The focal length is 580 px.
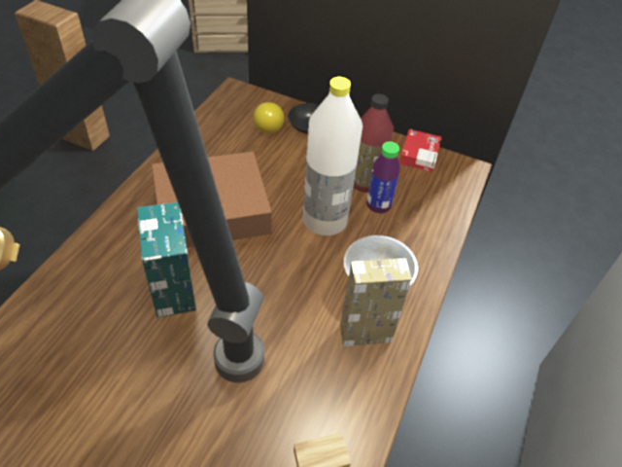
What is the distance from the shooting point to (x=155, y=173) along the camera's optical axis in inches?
43.09

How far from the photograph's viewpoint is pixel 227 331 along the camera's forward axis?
2.598 feet

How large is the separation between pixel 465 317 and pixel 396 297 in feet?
3.330

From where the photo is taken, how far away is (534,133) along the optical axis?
2.417m

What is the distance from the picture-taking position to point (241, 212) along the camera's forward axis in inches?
41.05

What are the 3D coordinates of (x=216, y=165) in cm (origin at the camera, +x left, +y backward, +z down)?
(18.1, -111.8, -12.9)

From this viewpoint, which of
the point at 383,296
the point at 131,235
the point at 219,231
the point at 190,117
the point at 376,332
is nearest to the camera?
the point at 190,117

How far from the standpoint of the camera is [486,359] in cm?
169.4

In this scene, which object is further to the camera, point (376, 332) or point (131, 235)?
point (131, 235)

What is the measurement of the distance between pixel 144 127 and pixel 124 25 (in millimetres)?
1895

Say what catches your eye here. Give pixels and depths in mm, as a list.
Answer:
- bottle [372, 140]: 1079 mm
- box [165, 259]: 857 mm
- ball [268, 118]: 1235 mm

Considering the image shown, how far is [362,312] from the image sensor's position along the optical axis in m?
0.873

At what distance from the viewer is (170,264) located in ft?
2.848

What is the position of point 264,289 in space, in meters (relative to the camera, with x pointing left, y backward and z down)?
(0.080, -1.011, 0.097)

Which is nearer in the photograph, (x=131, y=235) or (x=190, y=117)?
(x=190, y=117)

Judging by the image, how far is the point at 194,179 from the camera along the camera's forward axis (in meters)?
0.608

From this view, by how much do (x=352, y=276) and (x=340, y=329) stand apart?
160 millimetres

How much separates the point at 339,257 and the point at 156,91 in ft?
1.954
